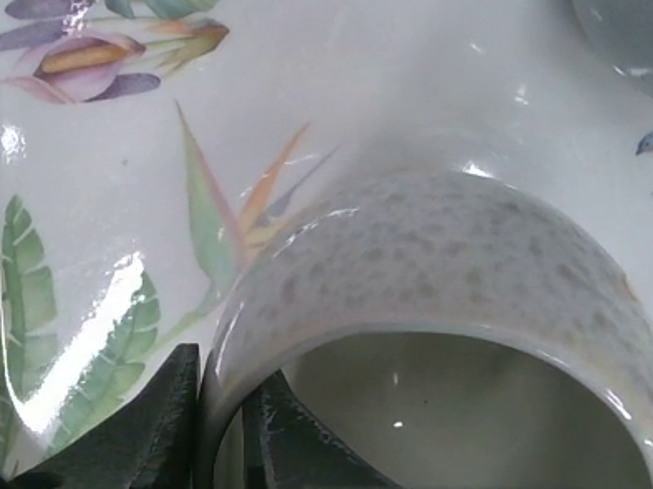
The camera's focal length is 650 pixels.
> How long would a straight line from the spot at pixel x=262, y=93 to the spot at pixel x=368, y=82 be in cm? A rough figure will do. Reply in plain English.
That's roughly 3cm.
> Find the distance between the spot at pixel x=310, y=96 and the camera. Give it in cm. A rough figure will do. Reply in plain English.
Around 18cm.
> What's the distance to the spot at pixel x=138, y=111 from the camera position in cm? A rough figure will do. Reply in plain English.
Approximately 17cm.
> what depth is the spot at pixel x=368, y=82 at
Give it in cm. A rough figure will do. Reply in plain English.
It's 18cm away.
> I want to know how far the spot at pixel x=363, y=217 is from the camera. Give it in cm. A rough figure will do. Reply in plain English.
The spot at pixel x=363, y=217 sits about 12cm away.
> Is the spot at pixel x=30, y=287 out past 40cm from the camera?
No.
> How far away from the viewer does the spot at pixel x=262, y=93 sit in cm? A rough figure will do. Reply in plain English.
Around 17cm.
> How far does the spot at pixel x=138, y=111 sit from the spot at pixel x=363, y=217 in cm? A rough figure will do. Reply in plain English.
Looks like 8cm.
